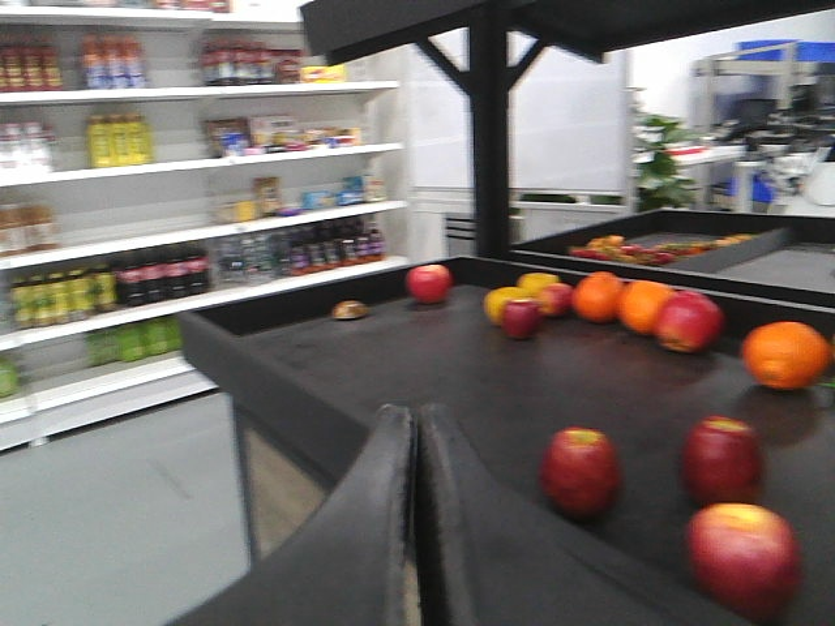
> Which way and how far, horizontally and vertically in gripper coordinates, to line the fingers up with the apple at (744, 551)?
The gripper should go 0.234 m to the right and 0.260 m down.
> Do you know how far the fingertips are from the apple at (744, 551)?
Around 0.432 m to the apple at (744, 551).
